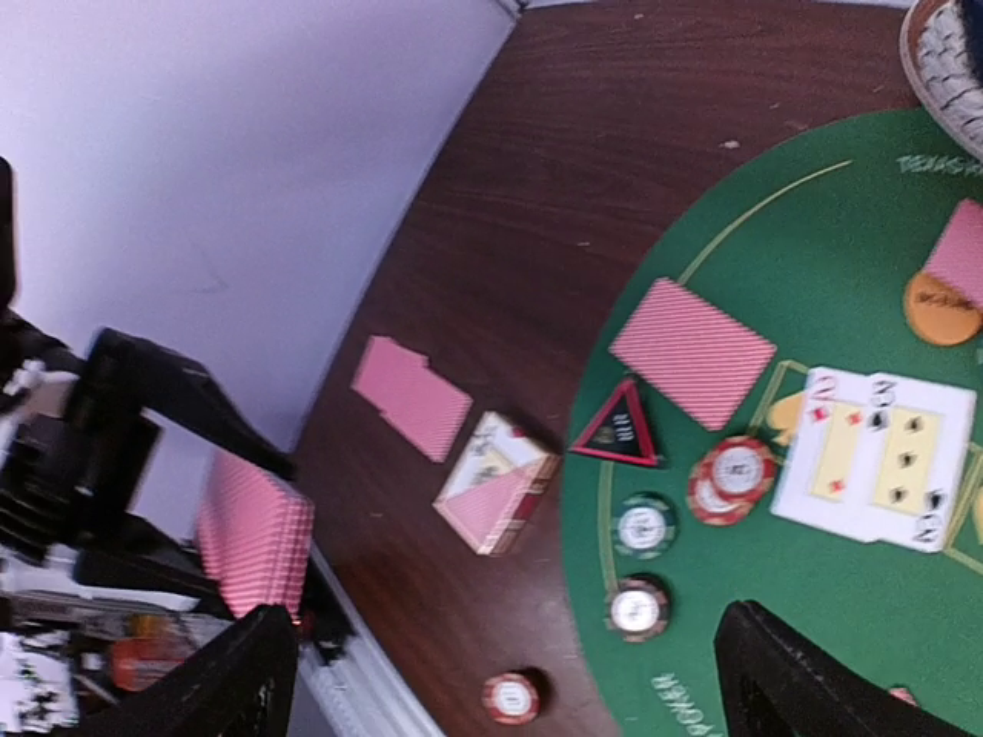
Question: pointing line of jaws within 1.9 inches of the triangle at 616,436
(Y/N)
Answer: N

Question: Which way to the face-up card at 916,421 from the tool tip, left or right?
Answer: right

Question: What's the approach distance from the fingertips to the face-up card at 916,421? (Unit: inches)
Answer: 5.0

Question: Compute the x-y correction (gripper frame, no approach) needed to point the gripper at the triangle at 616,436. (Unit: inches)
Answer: right: 2.9, then down: 3.5

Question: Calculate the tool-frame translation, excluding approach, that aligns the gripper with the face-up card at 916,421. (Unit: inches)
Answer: right: 8.8, then down: 1.1

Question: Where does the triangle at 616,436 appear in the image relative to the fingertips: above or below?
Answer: above

